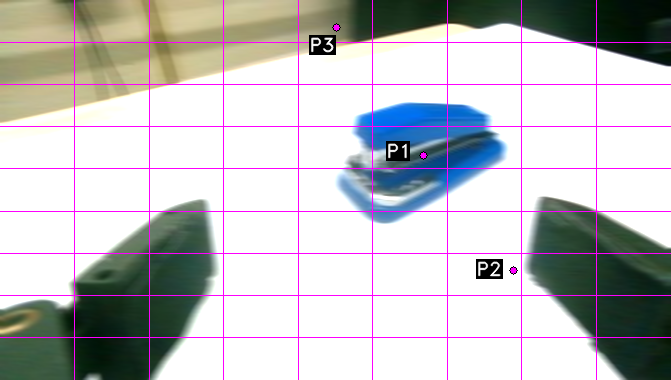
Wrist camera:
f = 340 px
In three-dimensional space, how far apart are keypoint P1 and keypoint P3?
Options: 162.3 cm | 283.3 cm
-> 162.3 cm
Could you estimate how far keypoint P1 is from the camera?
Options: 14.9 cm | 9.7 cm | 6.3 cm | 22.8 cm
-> 22.8 cm
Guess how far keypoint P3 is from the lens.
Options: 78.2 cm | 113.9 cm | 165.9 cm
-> 165.9 cm
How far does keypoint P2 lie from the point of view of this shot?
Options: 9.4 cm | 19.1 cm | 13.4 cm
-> 19.1 cm
